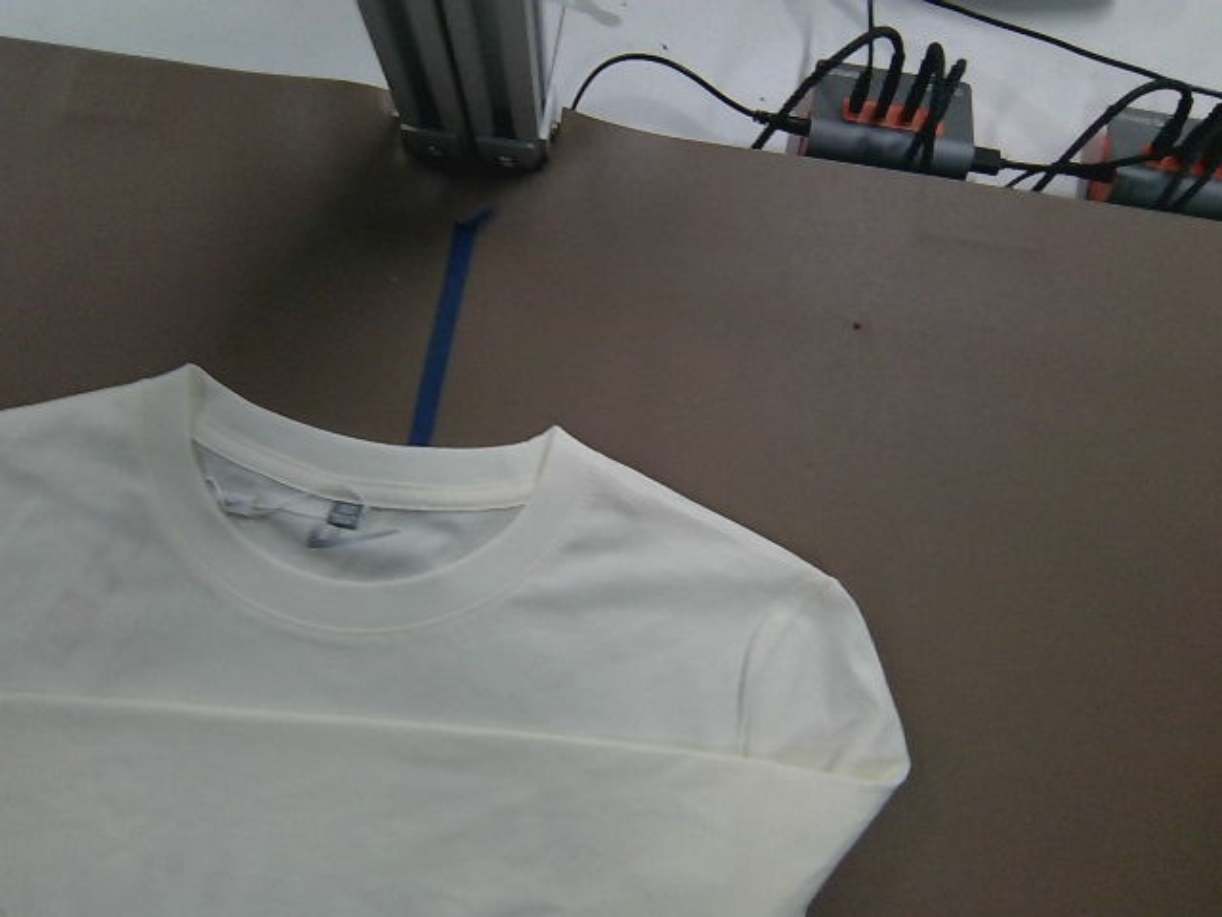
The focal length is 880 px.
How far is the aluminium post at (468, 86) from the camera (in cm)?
35.9
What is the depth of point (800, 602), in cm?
38.0
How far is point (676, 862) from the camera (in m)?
0.36
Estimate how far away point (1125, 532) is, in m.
0.39
